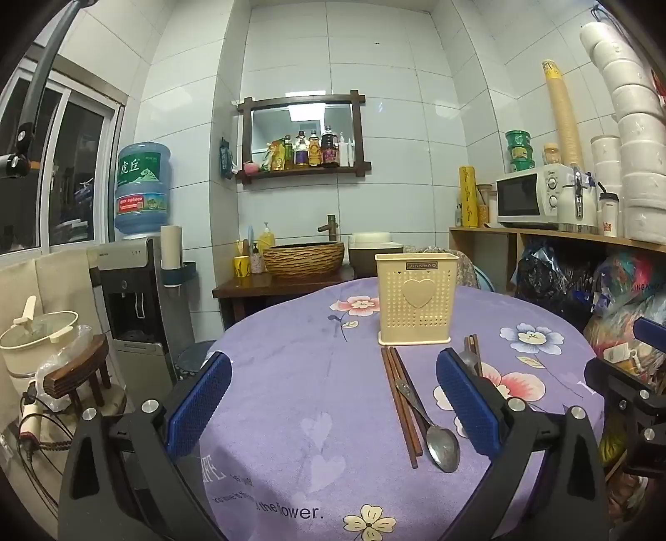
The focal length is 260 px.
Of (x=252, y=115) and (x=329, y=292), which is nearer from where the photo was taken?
(x=329, y=292)

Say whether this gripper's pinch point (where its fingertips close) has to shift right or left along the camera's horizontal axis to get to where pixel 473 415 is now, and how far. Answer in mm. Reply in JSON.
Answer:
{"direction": "right", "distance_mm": 49}

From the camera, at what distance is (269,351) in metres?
0.431

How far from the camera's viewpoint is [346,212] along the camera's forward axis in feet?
4.701

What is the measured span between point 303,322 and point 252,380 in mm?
242

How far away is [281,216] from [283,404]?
126.0cm

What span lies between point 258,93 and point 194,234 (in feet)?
3.369

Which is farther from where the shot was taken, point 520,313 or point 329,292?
point 329,292

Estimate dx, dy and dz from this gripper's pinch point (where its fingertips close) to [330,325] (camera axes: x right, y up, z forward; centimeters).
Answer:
(-0.6, -6.4, 41.0)

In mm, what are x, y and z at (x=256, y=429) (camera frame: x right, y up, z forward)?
(-86, -167, 241)

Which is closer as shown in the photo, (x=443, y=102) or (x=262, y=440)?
(x=262, y=440)

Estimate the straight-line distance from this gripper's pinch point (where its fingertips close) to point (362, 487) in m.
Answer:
0.148

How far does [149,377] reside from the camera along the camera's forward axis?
816mm

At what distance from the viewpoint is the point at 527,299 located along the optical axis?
2.457 ft

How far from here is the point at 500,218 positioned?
1070 millimetres

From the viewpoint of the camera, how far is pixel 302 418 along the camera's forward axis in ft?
0.862

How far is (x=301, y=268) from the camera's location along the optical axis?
104.8cm

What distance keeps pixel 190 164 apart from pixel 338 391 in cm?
113.4

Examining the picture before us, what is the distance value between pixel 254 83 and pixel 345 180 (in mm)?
932

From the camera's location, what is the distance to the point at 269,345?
455mm

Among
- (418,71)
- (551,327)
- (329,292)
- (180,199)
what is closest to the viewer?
(551,327)

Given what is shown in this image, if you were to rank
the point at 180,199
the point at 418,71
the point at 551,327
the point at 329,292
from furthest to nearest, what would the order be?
the point at 418,71 → the point at 180,199 → the point at 329,292 → the point at 551,327

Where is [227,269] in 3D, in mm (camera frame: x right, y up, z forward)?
(-532, 48, 1205)

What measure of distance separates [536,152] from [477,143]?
16.86 inches

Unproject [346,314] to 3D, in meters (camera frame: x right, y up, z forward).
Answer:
(0.029, -0.083, 0.602)

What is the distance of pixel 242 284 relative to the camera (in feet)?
3.573

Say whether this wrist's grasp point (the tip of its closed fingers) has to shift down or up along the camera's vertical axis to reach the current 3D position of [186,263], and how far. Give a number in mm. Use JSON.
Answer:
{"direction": "up", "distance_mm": 102}
